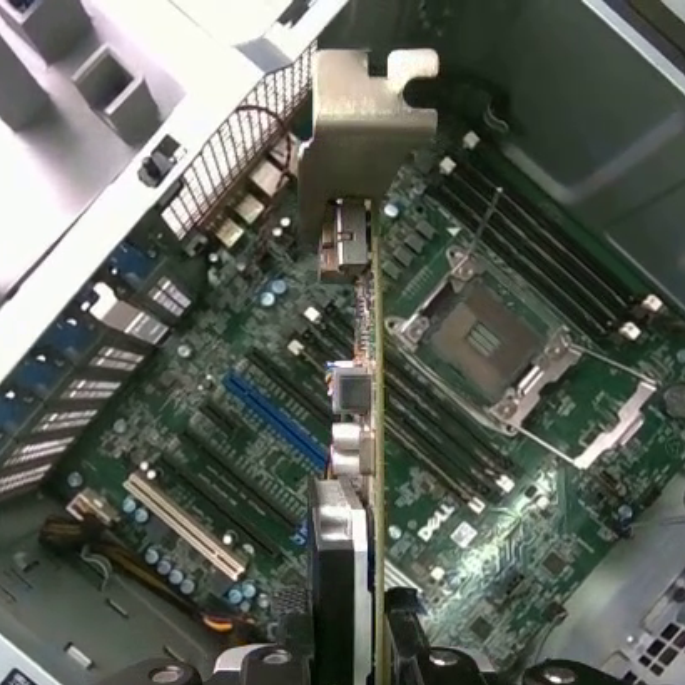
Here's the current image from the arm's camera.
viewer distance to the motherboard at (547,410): 39 centimetres
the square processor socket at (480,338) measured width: 6 centimetres
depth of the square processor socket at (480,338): 39 centimetres
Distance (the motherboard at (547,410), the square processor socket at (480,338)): 6 centimetres
